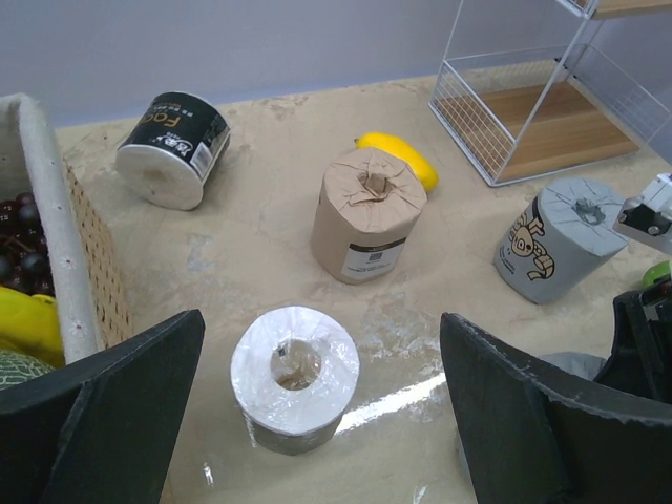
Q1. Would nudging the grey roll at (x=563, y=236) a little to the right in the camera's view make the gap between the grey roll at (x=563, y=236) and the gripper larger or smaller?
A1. Larger.

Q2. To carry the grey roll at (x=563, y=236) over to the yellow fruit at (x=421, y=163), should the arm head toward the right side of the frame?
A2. No.

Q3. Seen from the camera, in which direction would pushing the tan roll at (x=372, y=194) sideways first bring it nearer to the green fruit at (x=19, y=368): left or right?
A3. Left.

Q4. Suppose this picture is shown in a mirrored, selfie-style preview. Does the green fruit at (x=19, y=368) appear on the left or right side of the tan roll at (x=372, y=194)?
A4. Right.

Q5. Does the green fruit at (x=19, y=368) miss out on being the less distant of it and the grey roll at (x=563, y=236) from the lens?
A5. No.

